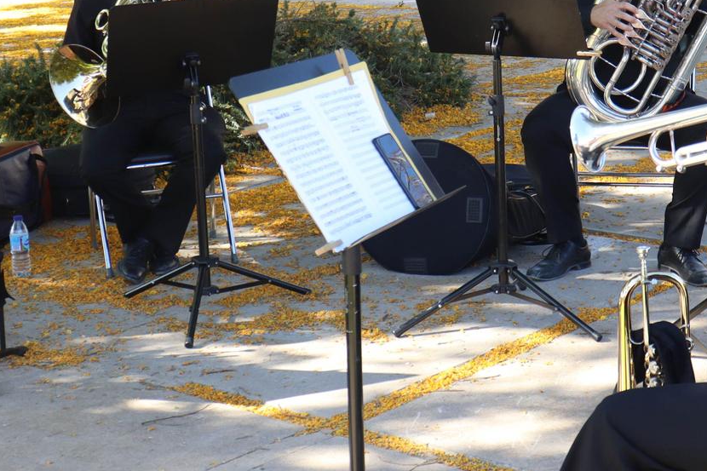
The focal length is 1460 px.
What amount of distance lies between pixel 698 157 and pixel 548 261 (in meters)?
2.60

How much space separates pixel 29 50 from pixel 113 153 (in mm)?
6683

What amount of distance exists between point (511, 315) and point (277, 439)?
4.51 feet

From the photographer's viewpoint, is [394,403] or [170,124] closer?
[394,403]

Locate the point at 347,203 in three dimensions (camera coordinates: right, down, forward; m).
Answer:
(-0.01, -0.07, 3.14)

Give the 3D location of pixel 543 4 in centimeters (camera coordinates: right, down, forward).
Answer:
(68, -83, 515)

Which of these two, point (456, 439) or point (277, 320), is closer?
point (456, 439)

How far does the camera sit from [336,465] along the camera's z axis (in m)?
4.15

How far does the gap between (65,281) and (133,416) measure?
5.38ft

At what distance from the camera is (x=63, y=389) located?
488 cm

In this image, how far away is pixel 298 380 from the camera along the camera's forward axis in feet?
16.0

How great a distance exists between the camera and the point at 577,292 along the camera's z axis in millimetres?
5575

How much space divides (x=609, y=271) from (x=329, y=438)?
1.89m

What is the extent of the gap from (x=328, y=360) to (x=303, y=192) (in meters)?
2.03

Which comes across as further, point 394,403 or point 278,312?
point 278,312

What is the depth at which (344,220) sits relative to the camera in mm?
3103

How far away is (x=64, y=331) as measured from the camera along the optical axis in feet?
18.0

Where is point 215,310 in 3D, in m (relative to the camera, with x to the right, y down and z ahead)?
(-0.53, 0.28, 5.66)

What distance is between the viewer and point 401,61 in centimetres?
916

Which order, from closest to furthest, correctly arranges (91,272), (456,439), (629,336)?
(629,336) < (456,439) < (91,272)

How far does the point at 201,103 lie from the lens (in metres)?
6.05

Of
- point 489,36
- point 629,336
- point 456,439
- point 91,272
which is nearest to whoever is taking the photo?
point 629,336

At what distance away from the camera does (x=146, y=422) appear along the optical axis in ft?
15.0
